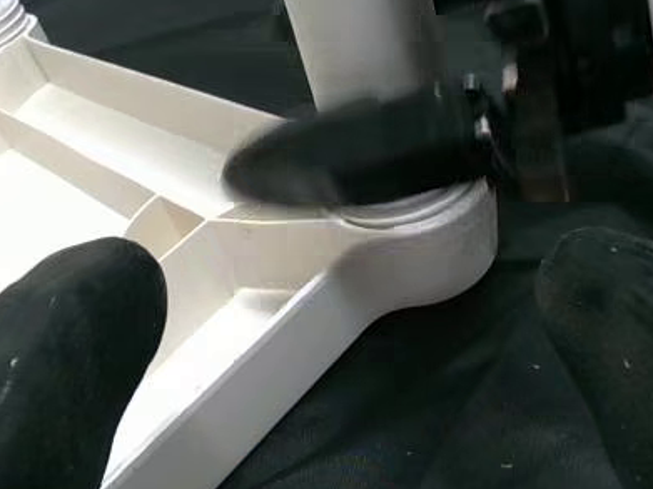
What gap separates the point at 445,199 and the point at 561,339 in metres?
0.09

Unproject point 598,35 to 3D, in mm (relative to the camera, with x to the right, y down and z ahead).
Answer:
(55, -42, 140)

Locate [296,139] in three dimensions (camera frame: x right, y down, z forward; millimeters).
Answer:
(-8, -27, 173)

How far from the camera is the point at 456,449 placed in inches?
7.53

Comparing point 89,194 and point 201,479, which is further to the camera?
point 89,194

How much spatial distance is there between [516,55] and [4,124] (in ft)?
0.98

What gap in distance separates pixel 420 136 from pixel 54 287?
0.10 metres

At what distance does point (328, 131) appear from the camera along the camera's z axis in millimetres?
169

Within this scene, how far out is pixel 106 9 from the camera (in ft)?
1.54

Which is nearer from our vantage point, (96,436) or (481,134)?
(96,436)

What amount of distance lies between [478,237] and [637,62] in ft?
0.24

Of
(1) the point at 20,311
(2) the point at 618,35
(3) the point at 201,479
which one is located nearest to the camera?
(1) the point at 20,311

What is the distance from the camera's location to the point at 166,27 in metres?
0.42

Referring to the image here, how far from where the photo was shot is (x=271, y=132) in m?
0.18

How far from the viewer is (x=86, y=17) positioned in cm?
46.9

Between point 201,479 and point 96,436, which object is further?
point 201,479

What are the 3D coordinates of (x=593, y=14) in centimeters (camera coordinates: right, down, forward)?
(5.3, -4.6, 13.9)

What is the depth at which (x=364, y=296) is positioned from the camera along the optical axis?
211 millimetres

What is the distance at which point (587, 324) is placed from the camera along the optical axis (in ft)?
0.29

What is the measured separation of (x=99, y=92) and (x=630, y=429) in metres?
0.33

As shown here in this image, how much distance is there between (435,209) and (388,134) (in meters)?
0.03

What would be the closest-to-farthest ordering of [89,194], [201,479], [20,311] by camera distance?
[20,311] < [201,479] < [89,194]

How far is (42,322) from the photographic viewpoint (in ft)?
0.23
